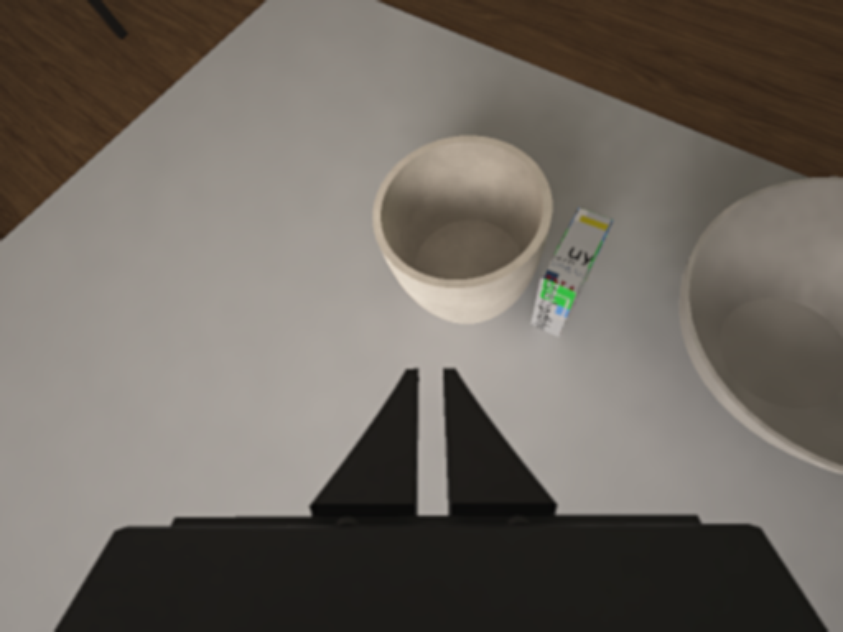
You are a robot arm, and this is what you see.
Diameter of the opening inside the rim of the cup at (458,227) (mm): 90 mm
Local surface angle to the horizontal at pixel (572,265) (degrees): 0°
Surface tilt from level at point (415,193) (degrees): 87°
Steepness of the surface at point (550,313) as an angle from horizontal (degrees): 90°
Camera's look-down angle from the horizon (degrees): 67°
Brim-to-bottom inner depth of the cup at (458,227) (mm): 71 mm
